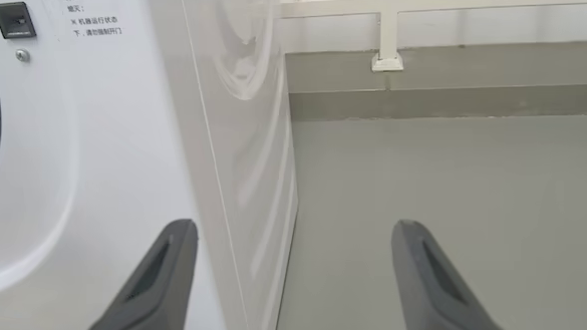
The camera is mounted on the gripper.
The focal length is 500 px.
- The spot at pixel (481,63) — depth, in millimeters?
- Relative to the camera, the spot at pixel (481,63) sits at a depth of 1055 millimeters.
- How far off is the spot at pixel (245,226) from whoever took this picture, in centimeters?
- Looking through the camera, the spot at pixel (245,226) is about 46 centimeters away.
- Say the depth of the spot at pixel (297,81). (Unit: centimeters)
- The camera sees the spot at pixel (297,81) at a depth of 106 centimeters.
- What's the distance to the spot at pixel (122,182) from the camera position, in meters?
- In camera coordinates, the spot at pixel (122,182) has a depth of 0.33 meters.
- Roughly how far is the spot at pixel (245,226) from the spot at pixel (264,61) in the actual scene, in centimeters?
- A string stretched from the spot at pixel (245,226) to the spot at pixel (264,61) would measure 18 centimeters.
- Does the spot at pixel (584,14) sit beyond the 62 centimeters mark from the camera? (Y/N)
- Y.
